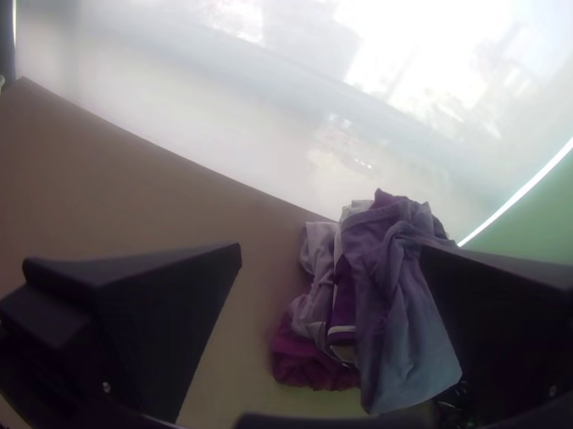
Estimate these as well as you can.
the surface at x=130, y=244 depth (from camera) (cm) ... 47.3
depth at the surface at x=232, y=233 (cm) ... 55.7
the surface at x=294, y=181 depth (from camera) (cm) ... 68.2
measured depth of the surface at x=239, y=347 (cm) ... 44.0
direct distance the surface at x=239, y=347–the surface at x=232, y=233 (cm) ... 21.7
